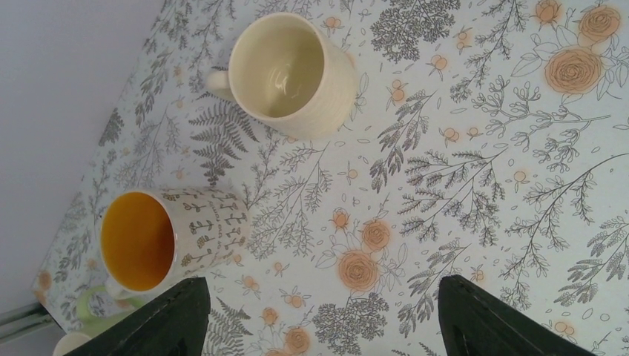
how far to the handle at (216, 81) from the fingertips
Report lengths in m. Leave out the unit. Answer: 0.251
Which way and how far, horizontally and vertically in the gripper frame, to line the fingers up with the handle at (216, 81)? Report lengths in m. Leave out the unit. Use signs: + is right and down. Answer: [-0.096, -0.027]
